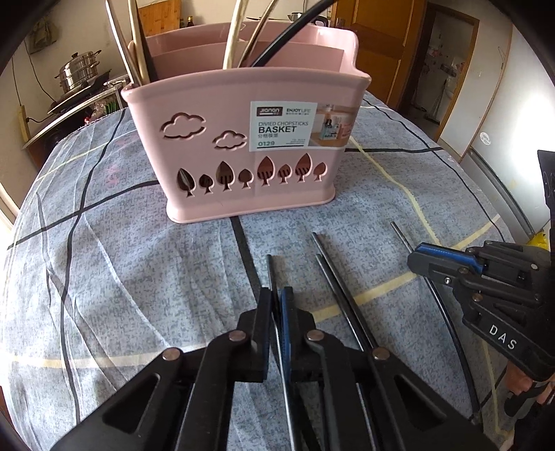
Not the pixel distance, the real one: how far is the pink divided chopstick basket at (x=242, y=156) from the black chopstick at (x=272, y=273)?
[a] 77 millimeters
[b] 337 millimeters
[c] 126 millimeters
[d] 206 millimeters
[a]
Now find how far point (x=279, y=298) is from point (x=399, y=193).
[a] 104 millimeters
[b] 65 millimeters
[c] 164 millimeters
[c]
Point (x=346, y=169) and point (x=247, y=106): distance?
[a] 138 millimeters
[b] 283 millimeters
[a]
